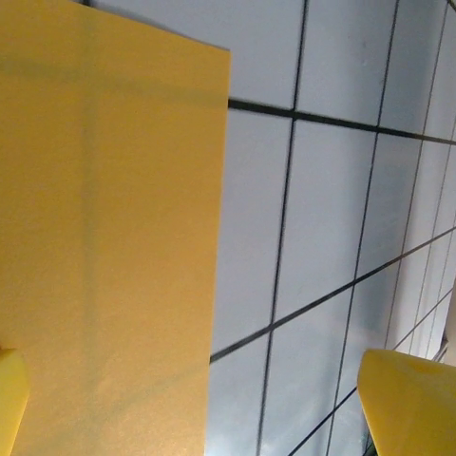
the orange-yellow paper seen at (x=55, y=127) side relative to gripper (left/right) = left
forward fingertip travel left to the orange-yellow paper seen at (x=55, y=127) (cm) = 2.3
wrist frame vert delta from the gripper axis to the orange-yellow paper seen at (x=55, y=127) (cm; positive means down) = -5.4
